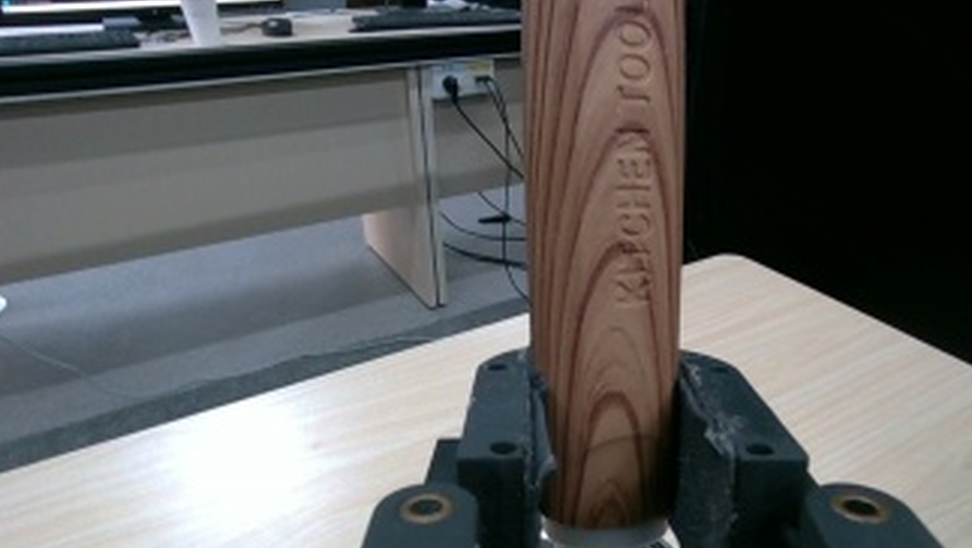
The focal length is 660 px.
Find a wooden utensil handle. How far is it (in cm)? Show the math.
Position in the image: (603, 251)
Edges: (531, 263), (681, 263)
Span in the image = 681 - 531 = 150 px
Actual span ~ 2.2 cm
Distance from the camera = focal length * actual span / span in the image = 660 * 2.2 / 150 = 9.7 cm
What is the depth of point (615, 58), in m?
0.088
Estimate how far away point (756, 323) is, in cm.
61.5
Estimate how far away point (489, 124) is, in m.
1.717
